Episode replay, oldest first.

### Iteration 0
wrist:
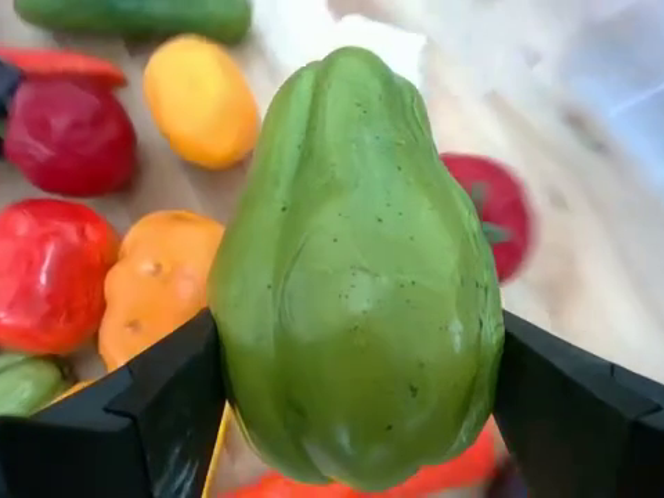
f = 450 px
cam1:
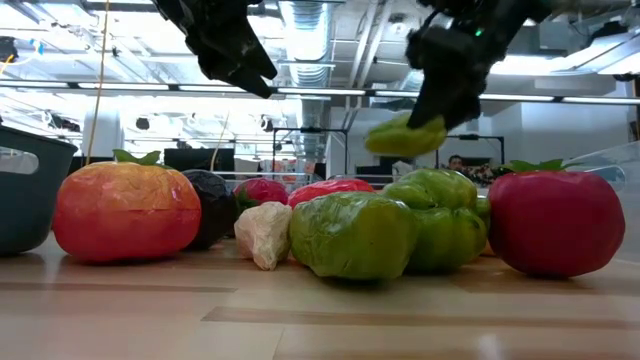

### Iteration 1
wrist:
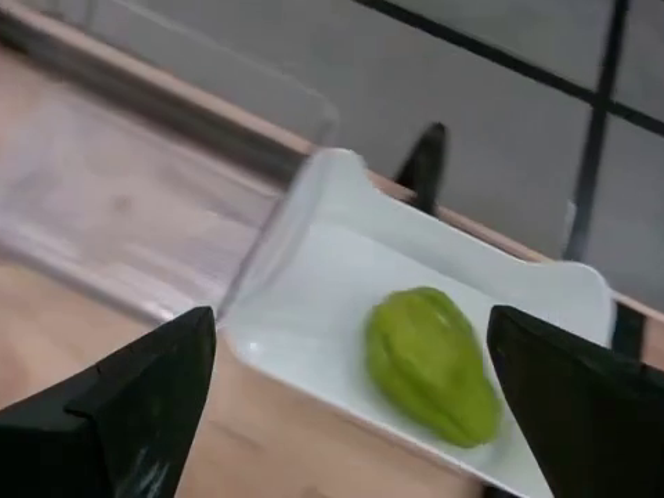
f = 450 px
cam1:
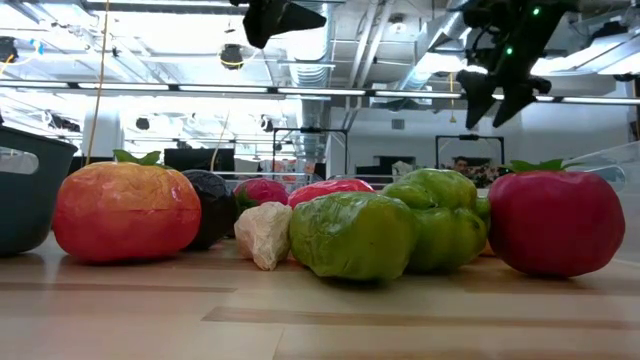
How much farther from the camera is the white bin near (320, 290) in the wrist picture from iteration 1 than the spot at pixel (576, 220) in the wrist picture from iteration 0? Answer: 7.1 cm
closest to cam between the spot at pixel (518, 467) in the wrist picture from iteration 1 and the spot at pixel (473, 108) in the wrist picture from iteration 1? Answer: the spot at pixel (518, 467) in the wrist picture from iteration 1
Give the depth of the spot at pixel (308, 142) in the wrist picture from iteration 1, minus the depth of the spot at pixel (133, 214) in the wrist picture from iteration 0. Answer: 6.6 cm
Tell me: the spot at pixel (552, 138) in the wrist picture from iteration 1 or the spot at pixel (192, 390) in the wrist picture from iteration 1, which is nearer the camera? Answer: the spot at pixel (192, 390) in the wrist picture from iteration 1
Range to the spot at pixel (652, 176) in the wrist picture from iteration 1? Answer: roughly 163.0 cm
